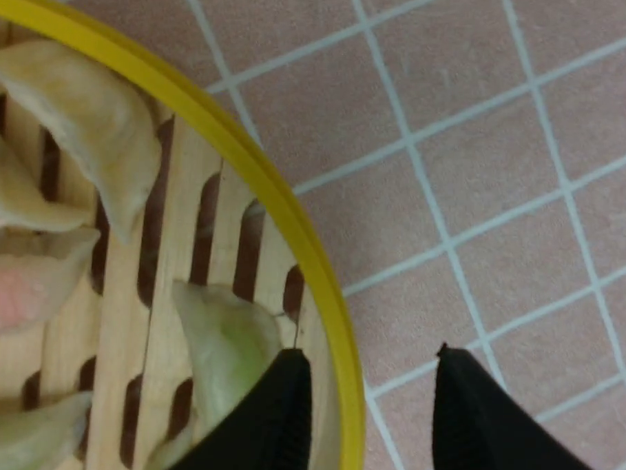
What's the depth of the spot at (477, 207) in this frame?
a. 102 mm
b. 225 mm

b

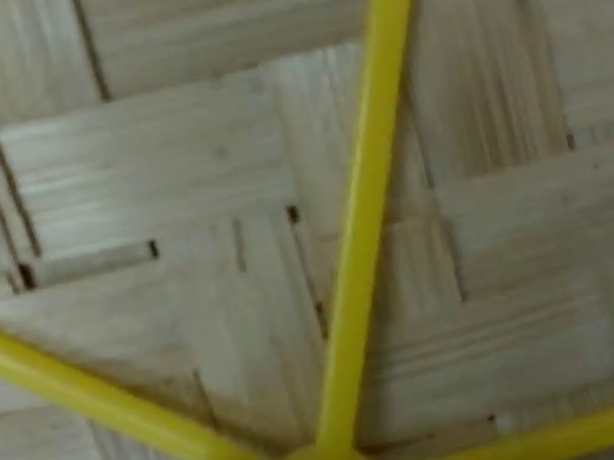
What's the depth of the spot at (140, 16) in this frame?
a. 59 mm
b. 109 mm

b

